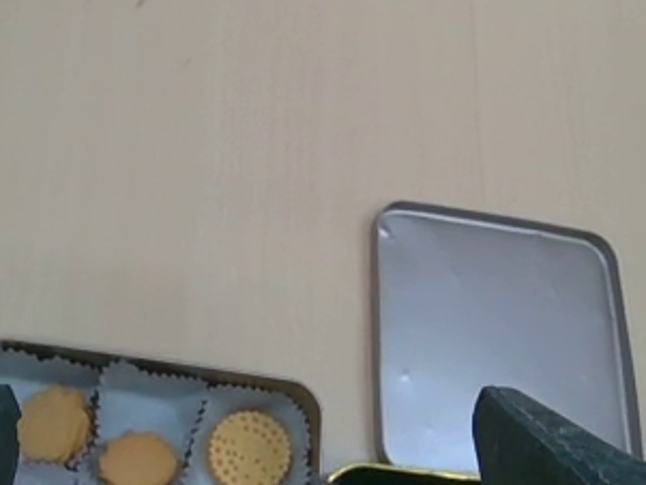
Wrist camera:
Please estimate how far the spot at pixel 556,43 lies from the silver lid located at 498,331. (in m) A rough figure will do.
0.26 meters.
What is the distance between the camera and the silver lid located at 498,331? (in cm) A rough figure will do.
55 centimeters.
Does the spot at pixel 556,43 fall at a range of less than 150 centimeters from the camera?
Yep.
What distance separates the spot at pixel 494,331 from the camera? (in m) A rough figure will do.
0.55 meters.
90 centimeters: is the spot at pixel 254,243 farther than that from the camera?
Nope.
